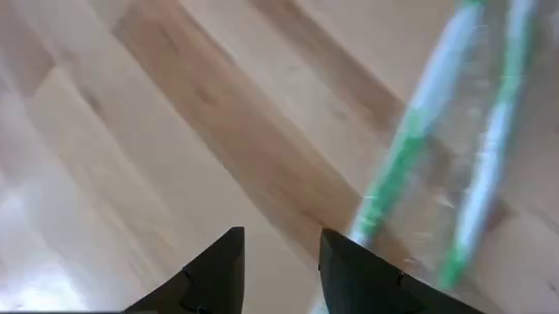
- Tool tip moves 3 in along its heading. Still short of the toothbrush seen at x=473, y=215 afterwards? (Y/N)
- N
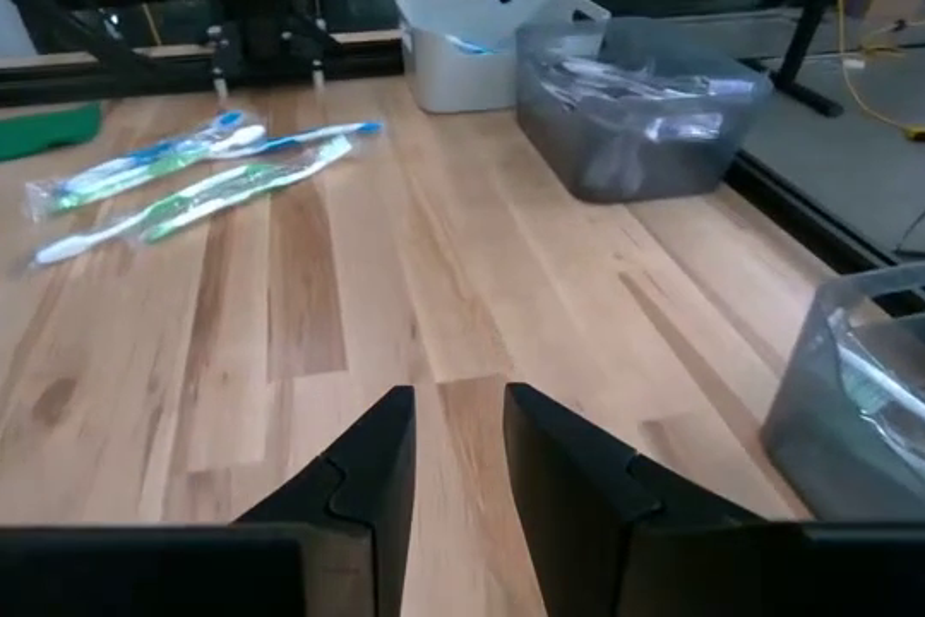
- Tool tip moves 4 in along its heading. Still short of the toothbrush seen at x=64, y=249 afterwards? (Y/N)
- Y
